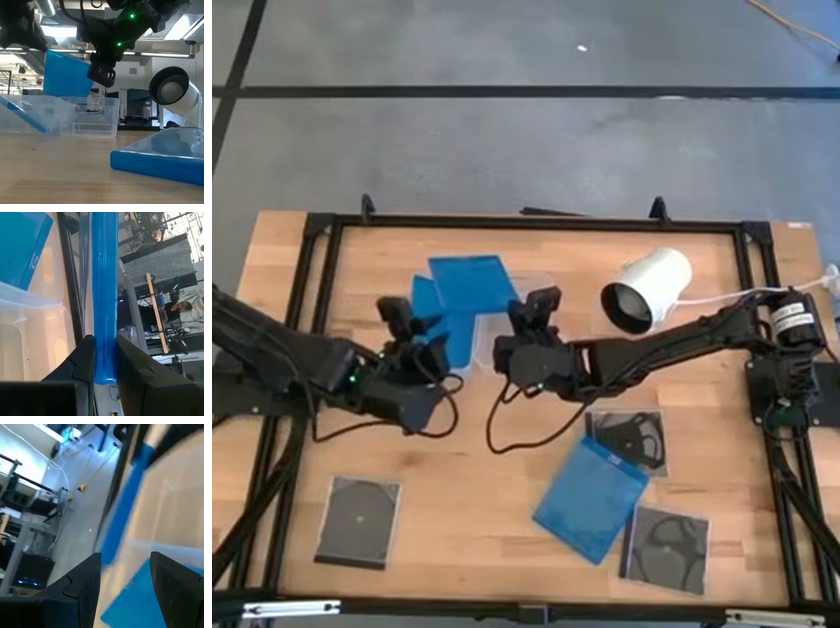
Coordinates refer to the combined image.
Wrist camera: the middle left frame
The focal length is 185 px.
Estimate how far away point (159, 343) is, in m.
3.04
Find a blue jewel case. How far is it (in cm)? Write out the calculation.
Pixel: (105, 291)
Opposite edges: (93, 298), (116, 298)
Apparent span = 116 − 93 = 23 px
Real span ≈ 1.2 cm
Depth = focal length × real span / apparent span = 185 × 1.2 / 23 = 9.7 cm
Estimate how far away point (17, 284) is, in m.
0.25
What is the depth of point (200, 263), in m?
3.41
